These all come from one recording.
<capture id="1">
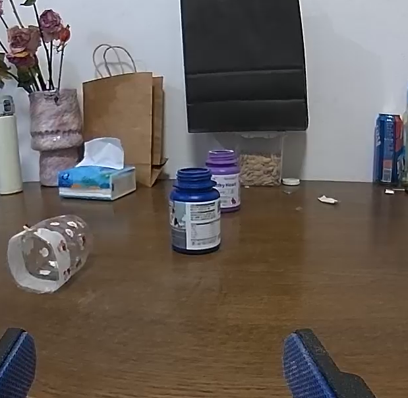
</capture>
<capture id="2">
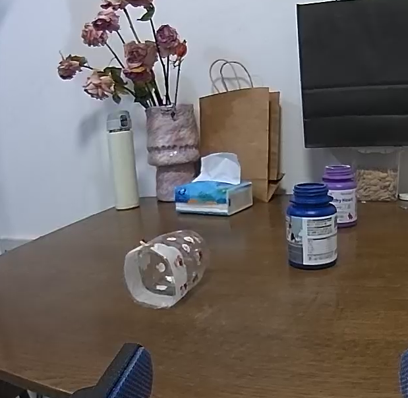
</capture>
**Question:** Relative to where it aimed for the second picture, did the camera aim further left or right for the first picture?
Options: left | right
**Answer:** right

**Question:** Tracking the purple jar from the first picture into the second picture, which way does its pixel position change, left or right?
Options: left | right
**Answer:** right

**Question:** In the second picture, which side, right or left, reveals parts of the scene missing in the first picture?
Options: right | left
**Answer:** left

